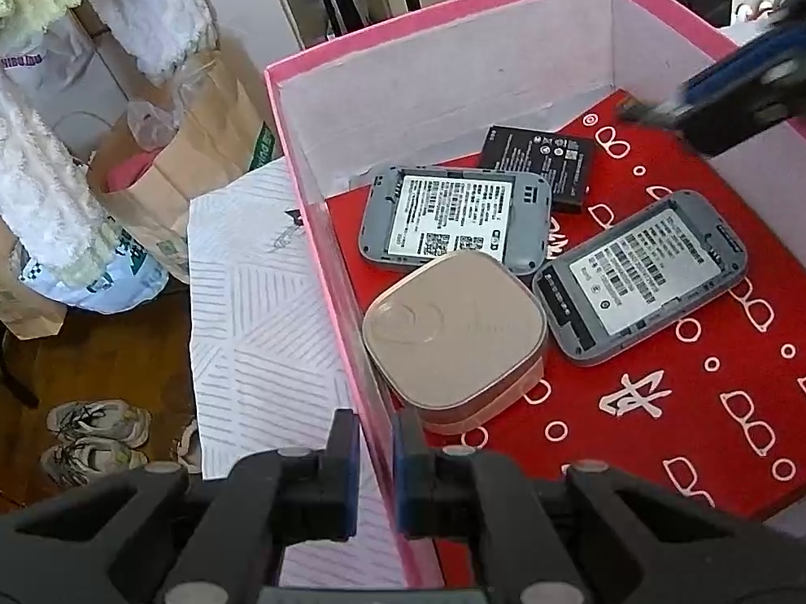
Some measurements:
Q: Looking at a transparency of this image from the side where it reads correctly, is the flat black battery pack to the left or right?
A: right
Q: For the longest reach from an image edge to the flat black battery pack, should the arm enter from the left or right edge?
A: left
